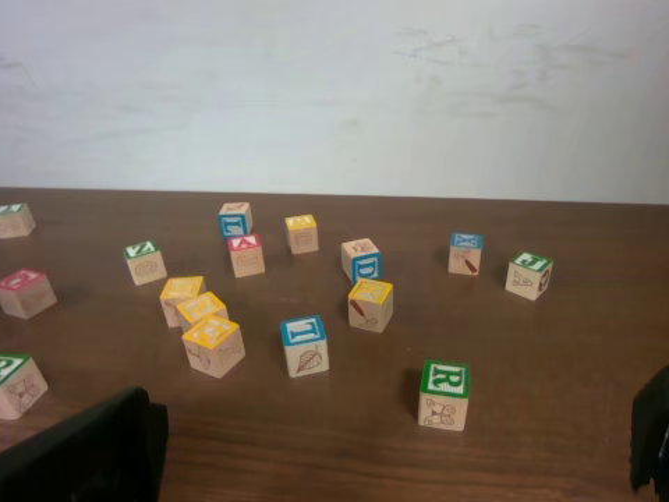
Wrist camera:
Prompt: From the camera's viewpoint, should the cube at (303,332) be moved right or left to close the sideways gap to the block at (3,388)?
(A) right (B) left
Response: B

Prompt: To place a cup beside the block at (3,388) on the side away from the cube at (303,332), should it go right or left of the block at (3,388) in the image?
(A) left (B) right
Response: A

